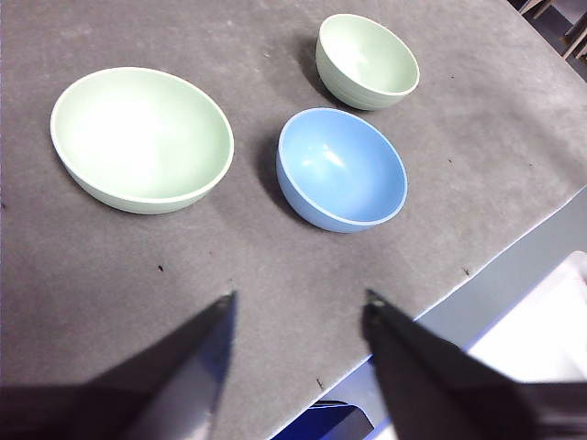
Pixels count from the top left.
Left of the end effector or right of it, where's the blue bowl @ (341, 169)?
Pretty sure it's right.
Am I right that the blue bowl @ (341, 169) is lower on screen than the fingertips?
No.
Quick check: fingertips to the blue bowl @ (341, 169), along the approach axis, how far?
The blue bowl @ (341, 169): 33.4 centimetres.
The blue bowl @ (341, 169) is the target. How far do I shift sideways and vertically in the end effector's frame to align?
It's 4.6 centimetres to the right and 3.5 centimetres down in the gripper's frame.
